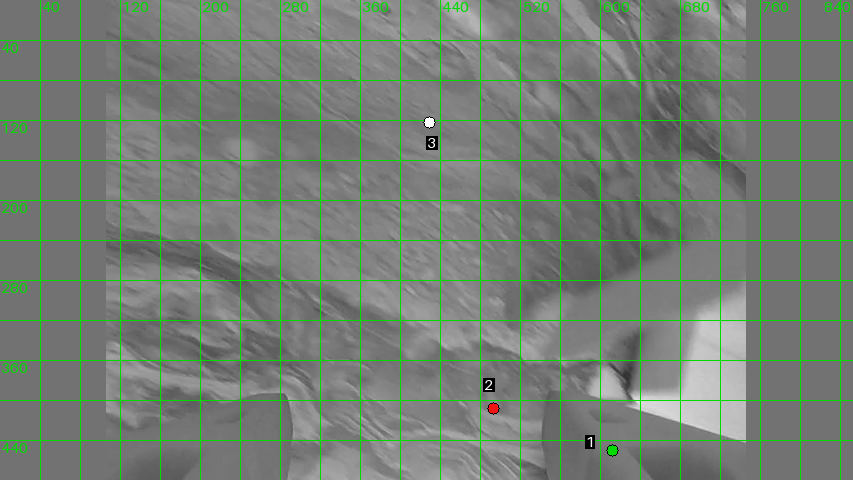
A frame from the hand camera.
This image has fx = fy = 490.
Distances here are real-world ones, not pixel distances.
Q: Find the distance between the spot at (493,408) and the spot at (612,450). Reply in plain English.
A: Close to 13.1 cm.
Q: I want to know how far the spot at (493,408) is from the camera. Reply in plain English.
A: That's 19.4 cm.
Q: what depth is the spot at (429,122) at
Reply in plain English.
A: Looks like 20.1 cm.
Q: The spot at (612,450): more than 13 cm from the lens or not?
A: nope
